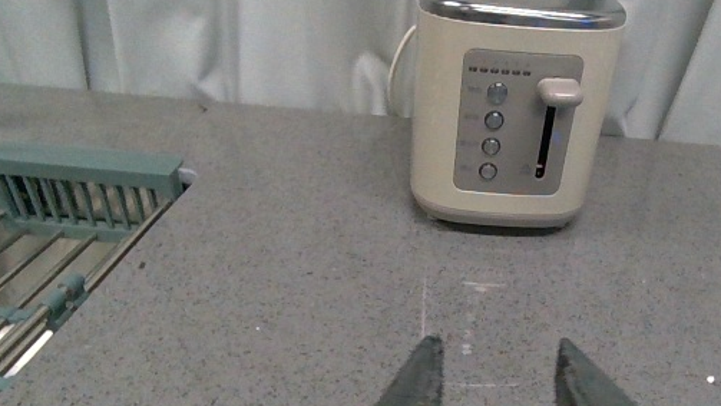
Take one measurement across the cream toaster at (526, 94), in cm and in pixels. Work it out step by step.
True size: about 14.4 cm
Endpoints: (415, 86), (605, 100)
Apparent size = sqrt((605 - 415)^2 + (100 - 86)^2) = 191 px
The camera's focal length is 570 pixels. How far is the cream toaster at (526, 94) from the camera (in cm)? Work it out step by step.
Distance = focal length * true size / apparent size = 570 * 14.4 / 191 = 43.0 cm
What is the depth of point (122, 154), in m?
0.583
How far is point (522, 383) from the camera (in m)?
0.355
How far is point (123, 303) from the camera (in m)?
0.397
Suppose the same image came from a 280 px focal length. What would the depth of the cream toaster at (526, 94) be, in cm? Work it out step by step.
Distance = focal length * true size / apparent size = 280 * 14.4 / 191 = 21.1 cm
